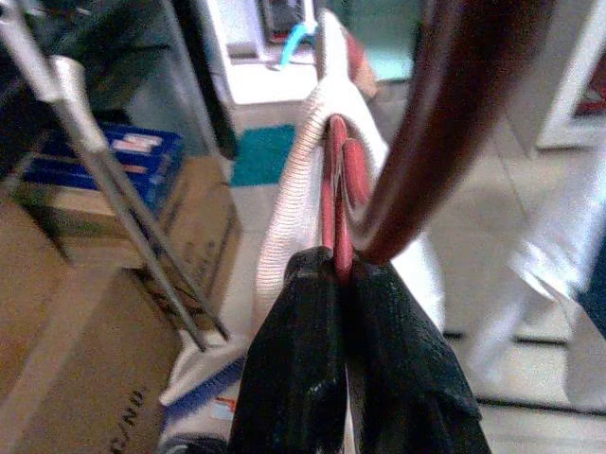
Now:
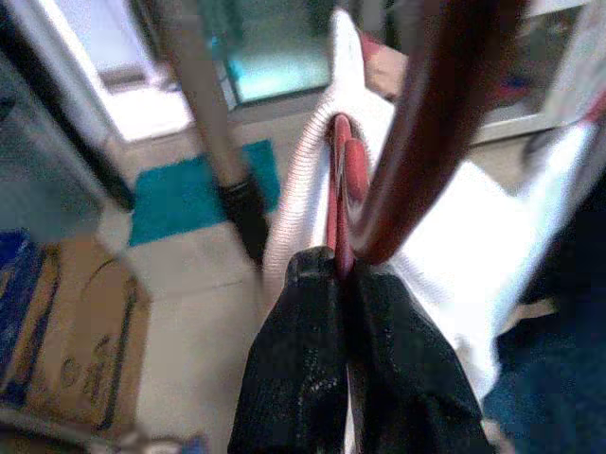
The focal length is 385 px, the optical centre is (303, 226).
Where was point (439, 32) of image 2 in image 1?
on the gripper
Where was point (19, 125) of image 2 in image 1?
[169, 67]
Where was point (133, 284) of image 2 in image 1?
[234, 211]
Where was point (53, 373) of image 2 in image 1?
[180, 248]
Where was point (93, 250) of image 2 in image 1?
[214, 170]
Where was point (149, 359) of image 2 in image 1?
[235, 276]
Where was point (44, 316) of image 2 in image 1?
[179, 205]
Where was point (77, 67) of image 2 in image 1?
[214, 30]
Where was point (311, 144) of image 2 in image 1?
moved
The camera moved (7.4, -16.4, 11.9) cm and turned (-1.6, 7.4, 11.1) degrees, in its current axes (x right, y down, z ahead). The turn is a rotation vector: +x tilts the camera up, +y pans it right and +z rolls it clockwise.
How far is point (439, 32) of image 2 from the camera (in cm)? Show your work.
Same point in image 1: it moves with the camera, so can't triangulate
Estimated depth ≈ 5.6 cm
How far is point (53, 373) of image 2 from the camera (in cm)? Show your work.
Same point in image 1: (180, 248)
Lens distortion: small
Without the rotation = (180, 248) rotated by (1.6, -7.4, -11.1) degrees = (129, 267)
Parallax in y = 267 − 373 = -106 px
Pixels from centre = 267 − 226 = 41 px
Depth = (focal length × move down − pixels from centre × move ahead) ÷ parallax = (385 × (-16.4) − 41 × 11.9) ÷ (-106) = (-6314 − 487.9) ÷ (-106) = -6801.9 ÷ (-106) = 64.2 cm
